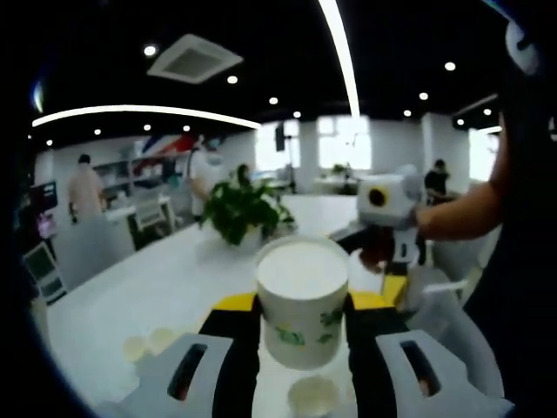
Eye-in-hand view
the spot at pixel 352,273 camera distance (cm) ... 59.8
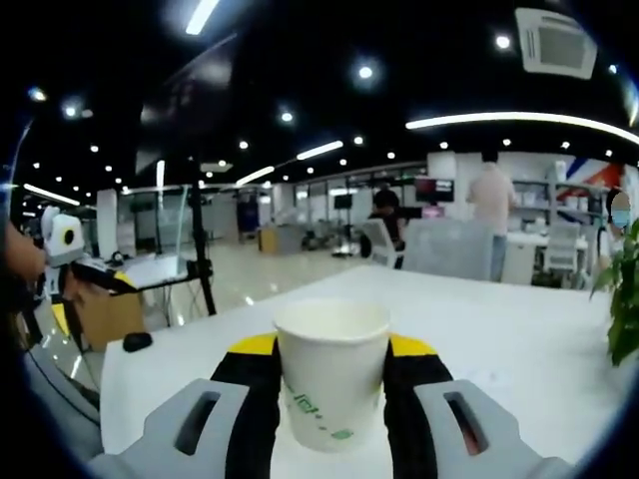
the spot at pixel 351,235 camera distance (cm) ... 574.4
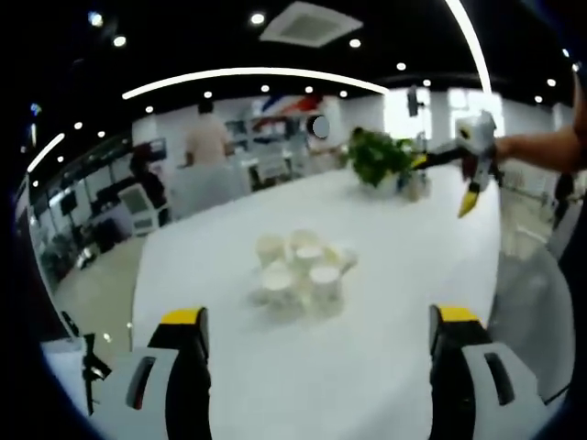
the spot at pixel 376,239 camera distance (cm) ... 55.0
